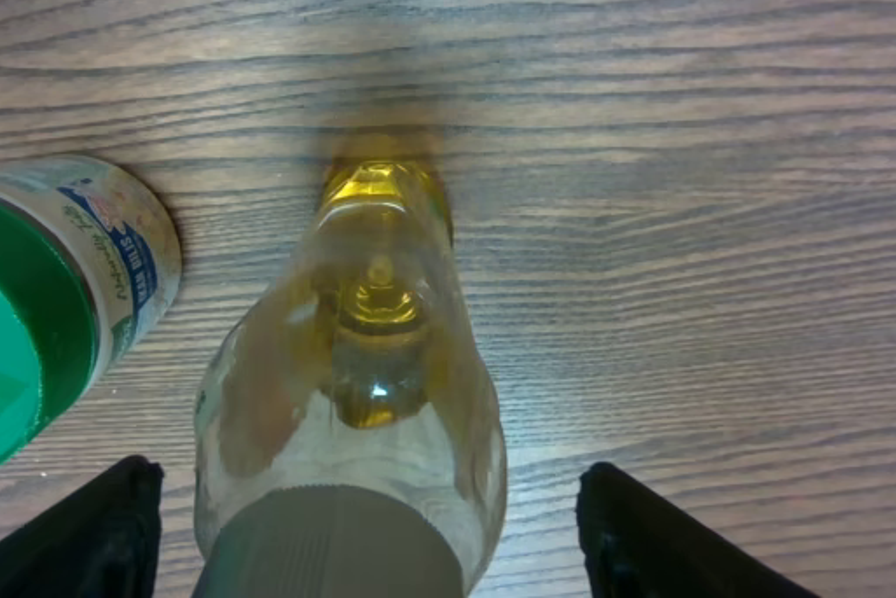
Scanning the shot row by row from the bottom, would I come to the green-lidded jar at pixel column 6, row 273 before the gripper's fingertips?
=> No
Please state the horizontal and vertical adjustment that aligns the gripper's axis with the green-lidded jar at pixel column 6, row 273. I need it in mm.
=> 83 millimeters to the left and 21 millimeters up
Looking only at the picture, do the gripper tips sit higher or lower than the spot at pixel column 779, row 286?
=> Lower
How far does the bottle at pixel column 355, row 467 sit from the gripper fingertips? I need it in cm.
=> Roughly 3.2 centimeters
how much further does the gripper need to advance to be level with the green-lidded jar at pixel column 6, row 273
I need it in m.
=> Roughly 0.041 meters
